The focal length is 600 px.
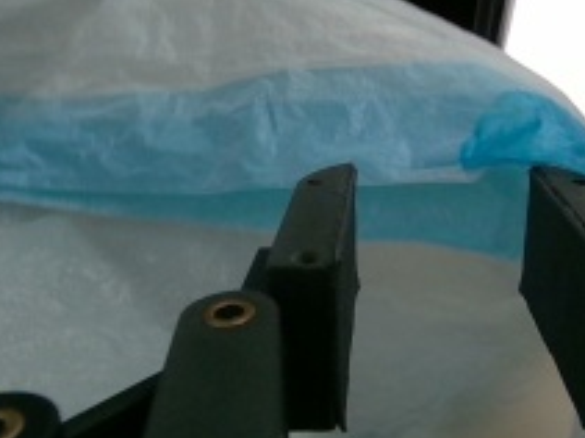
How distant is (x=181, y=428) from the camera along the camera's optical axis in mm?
58

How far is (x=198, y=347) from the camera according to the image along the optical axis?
6.5 cm

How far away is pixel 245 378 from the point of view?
0.202ft

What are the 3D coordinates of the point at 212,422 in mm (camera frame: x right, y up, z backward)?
(-7, -18, -58)

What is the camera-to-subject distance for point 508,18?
177.3cm

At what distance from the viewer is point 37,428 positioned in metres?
0.061

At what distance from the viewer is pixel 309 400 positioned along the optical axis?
81 mm

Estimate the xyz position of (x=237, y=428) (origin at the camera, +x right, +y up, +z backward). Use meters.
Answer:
(-0.005, -0.019, -0.057)

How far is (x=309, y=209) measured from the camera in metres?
0.090

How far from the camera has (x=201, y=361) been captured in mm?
64

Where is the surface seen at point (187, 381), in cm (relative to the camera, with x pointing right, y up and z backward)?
(-1.0, -1.6, -6.2)

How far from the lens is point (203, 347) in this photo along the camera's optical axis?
6.5 centimetres
